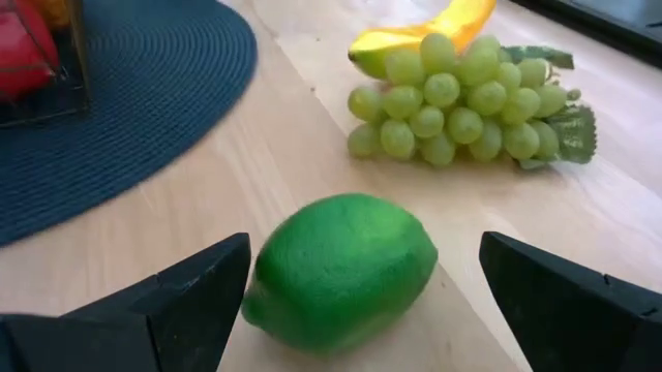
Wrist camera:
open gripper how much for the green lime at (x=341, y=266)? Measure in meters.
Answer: Something like 0.050 m.
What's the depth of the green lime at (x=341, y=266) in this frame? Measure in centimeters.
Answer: Maybe 9.6 cm.
